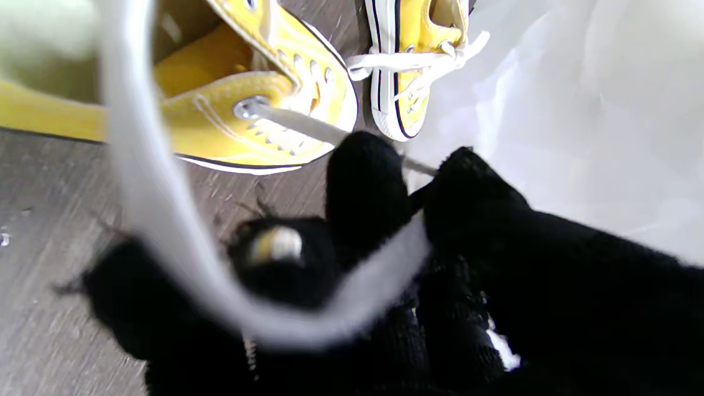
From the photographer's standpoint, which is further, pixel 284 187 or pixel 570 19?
pixel 570 19

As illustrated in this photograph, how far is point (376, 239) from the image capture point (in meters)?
0.083

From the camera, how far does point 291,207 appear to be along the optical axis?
32.6 cm

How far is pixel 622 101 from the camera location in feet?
1.489

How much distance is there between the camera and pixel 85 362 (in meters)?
0.191

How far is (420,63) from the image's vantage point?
27.4cm

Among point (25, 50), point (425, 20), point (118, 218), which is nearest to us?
point (25, 50)

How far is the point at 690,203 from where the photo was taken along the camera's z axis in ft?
1.399

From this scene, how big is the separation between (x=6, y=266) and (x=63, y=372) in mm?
90

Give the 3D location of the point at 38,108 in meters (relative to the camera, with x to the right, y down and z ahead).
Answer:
(-0.103, -0.030, 0.110)

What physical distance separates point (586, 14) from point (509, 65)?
11.8 centimetres

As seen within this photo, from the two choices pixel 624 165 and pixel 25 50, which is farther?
pixel 624 165

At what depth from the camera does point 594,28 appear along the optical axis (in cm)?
47.3

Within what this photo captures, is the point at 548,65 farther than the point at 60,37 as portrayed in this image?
Yes

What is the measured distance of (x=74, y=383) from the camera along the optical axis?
192 mm

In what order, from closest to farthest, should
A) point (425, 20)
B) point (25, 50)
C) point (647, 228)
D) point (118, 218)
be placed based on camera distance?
point (25, 50) → point (118, 218) → point (425, 20) → point (647, 228)

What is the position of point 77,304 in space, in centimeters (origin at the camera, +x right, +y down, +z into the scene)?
(-14.0, 5.4, 16.8)

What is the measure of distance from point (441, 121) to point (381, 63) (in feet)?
0.888

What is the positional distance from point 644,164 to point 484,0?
0.329 metres

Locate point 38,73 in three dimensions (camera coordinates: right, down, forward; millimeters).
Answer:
(-101, -40, 108)

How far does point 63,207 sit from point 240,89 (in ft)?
0.315

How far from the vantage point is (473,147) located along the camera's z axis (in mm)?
498

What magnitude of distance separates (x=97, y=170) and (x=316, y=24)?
148 mm
